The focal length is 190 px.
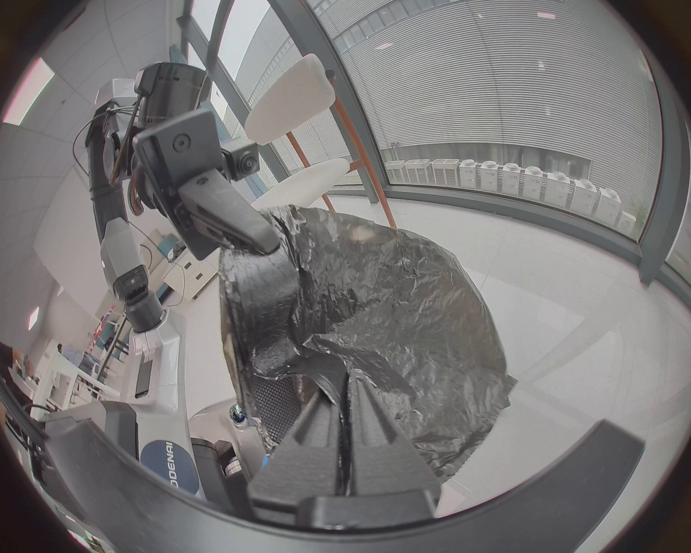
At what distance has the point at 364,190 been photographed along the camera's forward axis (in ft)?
4.007

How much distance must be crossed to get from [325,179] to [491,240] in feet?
2.086

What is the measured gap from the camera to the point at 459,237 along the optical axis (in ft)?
2.215

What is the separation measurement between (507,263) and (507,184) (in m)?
0.383

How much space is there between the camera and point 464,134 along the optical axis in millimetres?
572

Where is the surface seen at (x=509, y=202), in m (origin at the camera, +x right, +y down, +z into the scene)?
(0.694, -0.317, 0.595)

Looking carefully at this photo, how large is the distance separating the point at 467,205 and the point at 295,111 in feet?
2.680

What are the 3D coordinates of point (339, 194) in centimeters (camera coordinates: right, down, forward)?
(-5.2, -69.6, 150.5)

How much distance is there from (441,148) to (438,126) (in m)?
0.107

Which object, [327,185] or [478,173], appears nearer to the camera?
[327,185]

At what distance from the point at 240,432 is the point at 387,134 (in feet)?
4.269

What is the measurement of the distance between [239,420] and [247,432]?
0.031 meters

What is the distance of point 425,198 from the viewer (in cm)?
90.3

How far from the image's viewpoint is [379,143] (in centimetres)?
92.2

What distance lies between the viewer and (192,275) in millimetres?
1474

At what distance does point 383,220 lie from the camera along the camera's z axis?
3.207ft

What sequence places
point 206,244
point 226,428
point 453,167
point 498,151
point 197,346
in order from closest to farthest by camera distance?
point 206,244
point 226,428
point 498,151
point 453,167
point 197,346

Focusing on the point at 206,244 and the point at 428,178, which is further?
the point at 428,178

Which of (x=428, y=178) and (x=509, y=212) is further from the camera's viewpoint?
(x=428, y=178)

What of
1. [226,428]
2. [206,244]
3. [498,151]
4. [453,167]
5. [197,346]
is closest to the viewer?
[206,244]

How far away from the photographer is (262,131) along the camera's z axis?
58.5 cm

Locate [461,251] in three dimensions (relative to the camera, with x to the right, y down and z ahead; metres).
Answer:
(0.434, -0.096, 0.628)

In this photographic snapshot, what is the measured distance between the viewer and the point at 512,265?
0.492 meters
